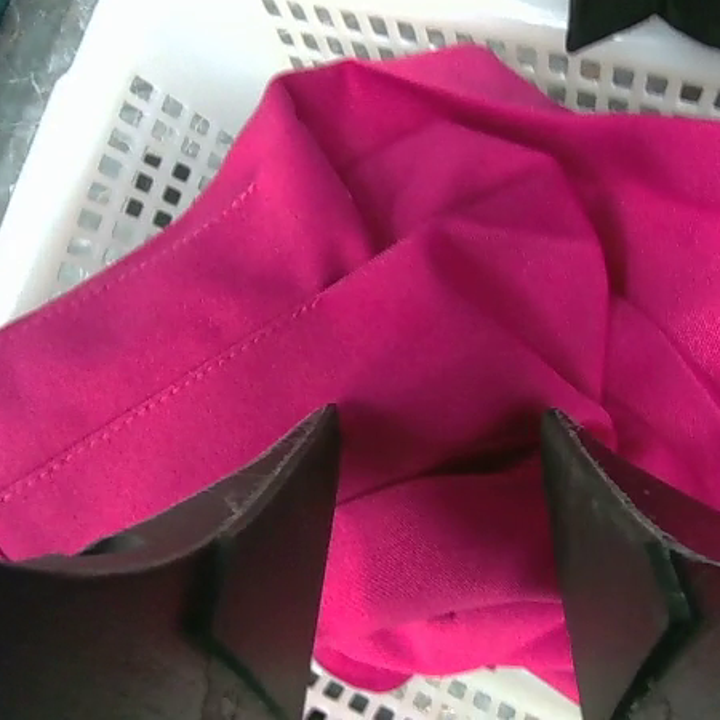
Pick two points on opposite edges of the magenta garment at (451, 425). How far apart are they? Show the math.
Real size ~ 18.7 cm
Opposite edges: (436, 678), (476, 47)
Size in pixels = sqrt((476 - 436)**2 + (678 - 47)**2) = 632 px
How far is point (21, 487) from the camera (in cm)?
14.9
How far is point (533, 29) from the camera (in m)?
0.19
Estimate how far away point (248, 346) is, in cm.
14.9
